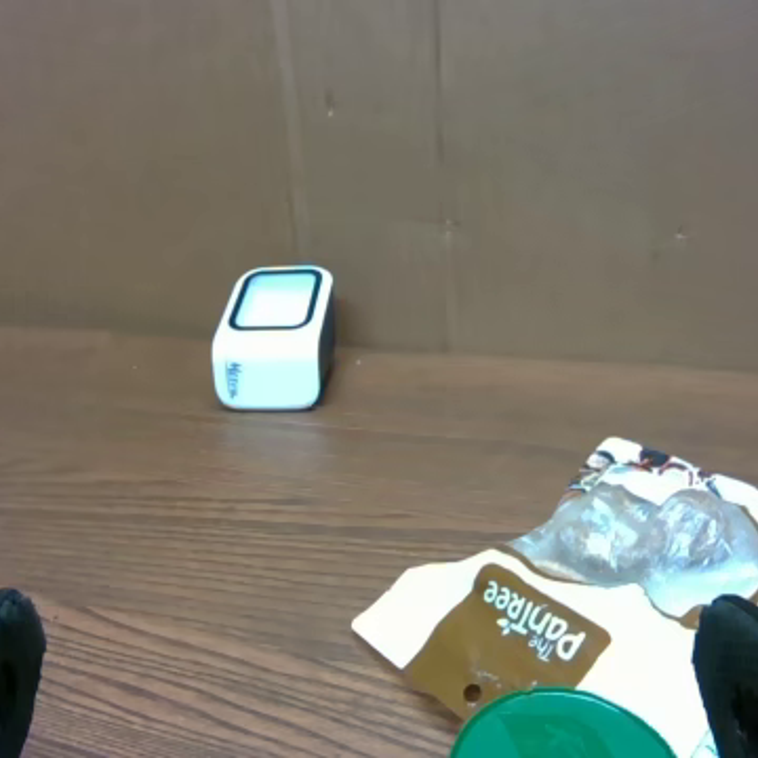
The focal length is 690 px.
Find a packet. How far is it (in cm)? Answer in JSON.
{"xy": [559, 611], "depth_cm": 29.3}
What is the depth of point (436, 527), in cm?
41.0
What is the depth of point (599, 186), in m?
0.55
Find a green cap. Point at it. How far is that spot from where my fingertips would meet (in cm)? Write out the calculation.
Where the fingertips would meet: pixel (371, 627), depth: about 9.5 cm
Green cap: pixel (550, 723), depth: about 19.1 cm
Ahead = object depth - fingertip depth = 19.1 - 9.5 = 9.6 cm
Right of the fingertips: about 5.0 cm
Down from the fingertips: about 6.3 cm
Straight-line distance = sqrt(ahead^2 + right^2 + down^2) = sqrt(9.6^2 + 5.0^2 + 6.3^2) = 12.5 cm
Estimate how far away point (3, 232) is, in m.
0.80
